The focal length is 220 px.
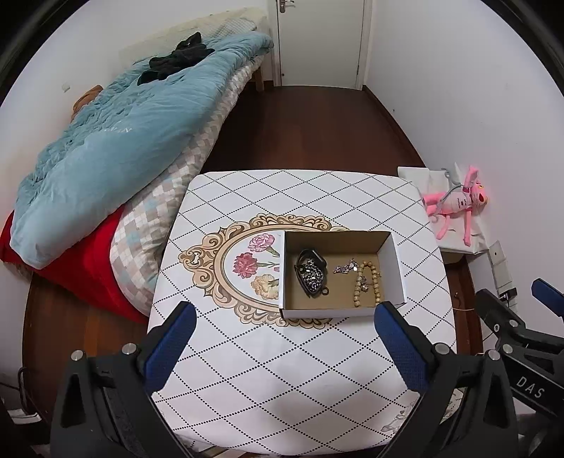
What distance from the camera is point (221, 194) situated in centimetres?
45.9

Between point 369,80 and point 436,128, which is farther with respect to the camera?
point 369,80

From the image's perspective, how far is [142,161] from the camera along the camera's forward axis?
39.1 centimetres

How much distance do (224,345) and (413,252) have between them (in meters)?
0.382

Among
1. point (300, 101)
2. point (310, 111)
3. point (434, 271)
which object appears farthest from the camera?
point (300, 101)

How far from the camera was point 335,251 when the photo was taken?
1.201 feet

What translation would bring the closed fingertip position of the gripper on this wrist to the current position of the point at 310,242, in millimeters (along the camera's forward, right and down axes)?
(213, 42, -30)

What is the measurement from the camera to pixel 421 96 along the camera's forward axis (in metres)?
0.895

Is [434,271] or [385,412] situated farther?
[434,271]

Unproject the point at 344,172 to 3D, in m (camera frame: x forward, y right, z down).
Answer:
(0.483, 0.143, -0.160)

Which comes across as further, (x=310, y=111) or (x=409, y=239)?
(x=310, y=111)

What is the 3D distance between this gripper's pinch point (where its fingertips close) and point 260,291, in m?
0.225

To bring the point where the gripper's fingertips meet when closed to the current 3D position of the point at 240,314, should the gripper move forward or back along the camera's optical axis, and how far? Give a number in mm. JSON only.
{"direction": "forward", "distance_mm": 196}

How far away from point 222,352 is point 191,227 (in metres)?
0.253

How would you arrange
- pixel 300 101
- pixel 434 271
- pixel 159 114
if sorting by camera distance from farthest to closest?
pixel 300 101 → pixel 159 114 → pixel 434 271

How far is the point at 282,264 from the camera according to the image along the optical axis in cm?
29.4

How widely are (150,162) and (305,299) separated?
0.448 m

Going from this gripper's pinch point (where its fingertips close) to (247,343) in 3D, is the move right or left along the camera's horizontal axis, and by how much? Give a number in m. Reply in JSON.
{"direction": "left", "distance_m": 0.056}

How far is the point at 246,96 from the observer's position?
1716 millimetres

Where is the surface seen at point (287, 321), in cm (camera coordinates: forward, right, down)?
(31.9, 0.6, 12.8)

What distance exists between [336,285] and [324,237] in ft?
0.275

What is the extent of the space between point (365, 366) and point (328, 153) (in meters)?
1.185

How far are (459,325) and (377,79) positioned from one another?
6.486 feet

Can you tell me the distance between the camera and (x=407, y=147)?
3.935 feet

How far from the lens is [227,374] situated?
276 mm

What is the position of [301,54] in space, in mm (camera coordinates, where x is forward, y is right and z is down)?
(1492, 163, -1762)

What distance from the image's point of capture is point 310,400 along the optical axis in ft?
0.831
